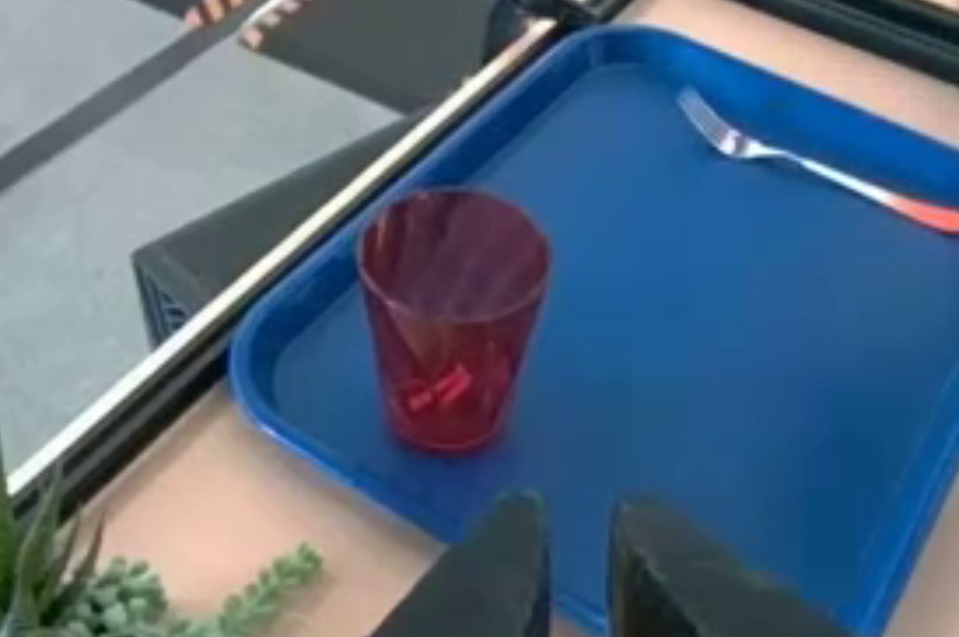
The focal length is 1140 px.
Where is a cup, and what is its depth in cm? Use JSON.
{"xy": [453, 250], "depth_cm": 56.9}
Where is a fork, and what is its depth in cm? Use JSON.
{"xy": [719, 134], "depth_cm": 81.2}
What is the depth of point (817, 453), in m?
0.617
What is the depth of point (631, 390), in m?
0.641
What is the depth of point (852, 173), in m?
0.797
